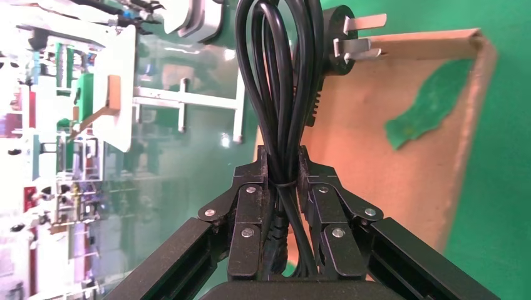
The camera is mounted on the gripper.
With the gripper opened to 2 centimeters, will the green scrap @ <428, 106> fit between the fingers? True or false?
False
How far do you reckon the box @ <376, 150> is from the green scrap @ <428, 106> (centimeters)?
That's roughly 6.6 centimeters.
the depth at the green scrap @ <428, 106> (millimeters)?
Roughly 250 millimeters from the viewpoint.
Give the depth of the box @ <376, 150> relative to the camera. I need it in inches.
Maybe 11.4 inches.
